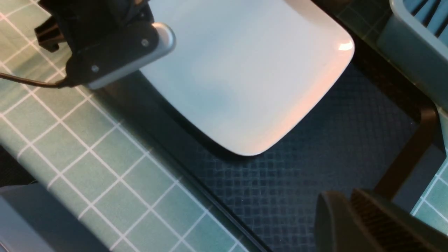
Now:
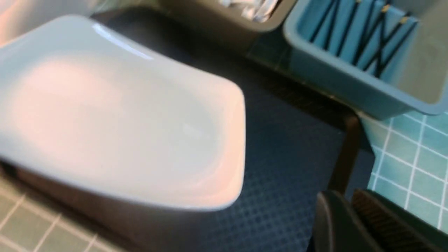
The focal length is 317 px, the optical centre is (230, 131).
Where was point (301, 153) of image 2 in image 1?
[366, 132]
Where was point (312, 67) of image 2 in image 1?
[407, 45]
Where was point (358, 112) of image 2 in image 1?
[438, 108]
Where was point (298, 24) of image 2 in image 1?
out of view
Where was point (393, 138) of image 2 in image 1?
out of view
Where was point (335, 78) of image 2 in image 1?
[428, 63]
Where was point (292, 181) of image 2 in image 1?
[349, 157]
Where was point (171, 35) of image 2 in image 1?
out of view
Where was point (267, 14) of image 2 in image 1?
out of view
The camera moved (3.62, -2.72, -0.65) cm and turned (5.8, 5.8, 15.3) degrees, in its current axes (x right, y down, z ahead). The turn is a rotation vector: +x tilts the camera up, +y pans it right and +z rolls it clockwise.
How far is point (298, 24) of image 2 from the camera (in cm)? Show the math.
Same point in image 1: out of view, so can't triangulate
Depth ≈ 43.5 cm
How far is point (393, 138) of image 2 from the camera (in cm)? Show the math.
Same point in image 1: out of view, so can't triangulate
Depth ≈ 47.6 cm
